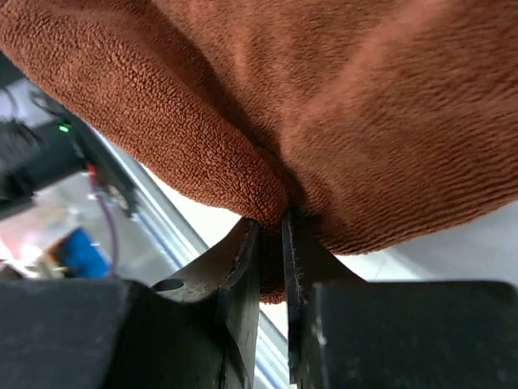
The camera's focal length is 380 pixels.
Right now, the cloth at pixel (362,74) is 70 mm from the gripper tips.
